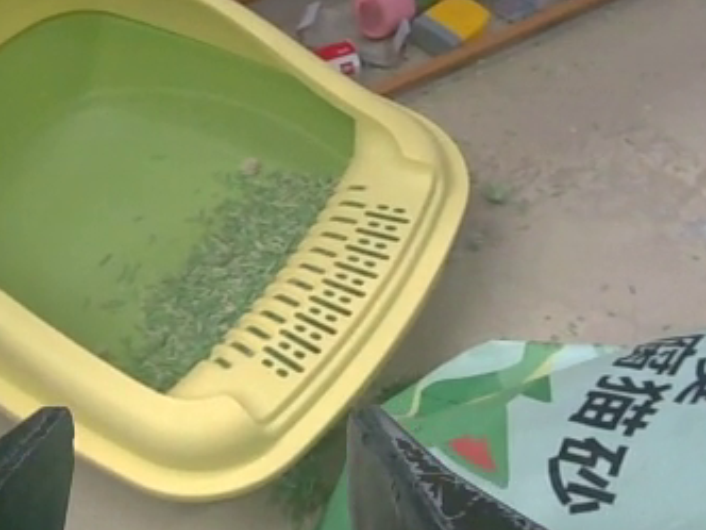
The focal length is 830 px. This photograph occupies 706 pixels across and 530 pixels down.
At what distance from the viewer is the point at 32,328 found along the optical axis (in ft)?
1.238

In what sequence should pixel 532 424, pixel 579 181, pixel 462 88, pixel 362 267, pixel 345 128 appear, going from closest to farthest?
1. pixel 532 424
2. pixel 362 267
3. pixel 345 128
4. pixel 579 181
5. pixel 462 88

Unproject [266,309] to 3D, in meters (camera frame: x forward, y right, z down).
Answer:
(0.429, -0.046, 0.023)

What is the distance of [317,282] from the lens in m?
0.435

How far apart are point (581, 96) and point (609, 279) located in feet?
0.549

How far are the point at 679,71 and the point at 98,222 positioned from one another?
0.446 metres

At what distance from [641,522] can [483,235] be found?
0.313 meters

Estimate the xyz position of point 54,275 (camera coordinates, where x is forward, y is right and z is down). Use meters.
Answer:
(0.544, -0.204, 0.007)

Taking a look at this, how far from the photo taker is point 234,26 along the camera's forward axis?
0.496m

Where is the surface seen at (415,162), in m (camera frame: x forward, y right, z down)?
(0.466, 0.033, -0.056)

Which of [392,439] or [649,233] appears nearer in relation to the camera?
[392,439]

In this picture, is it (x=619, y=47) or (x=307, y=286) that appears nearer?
(x=307, y=286)

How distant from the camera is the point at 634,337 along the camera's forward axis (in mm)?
517

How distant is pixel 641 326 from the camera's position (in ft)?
1.708

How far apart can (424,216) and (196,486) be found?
0.188 meters

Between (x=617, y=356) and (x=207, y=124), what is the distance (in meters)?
0.374

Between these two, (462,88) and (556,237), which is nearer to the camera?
(556,237)

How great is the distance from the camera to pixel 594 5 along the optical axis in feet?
2.258

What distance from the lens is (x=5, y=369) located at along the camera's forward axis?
39.7 cm

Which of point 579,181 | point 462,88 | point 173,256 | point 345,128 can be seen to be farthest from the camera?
point 462,88

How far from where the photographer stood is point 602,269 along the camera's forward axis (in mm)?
547

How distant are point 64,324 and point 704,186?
17.21 inches

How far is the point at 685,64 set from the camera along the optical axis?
659mm
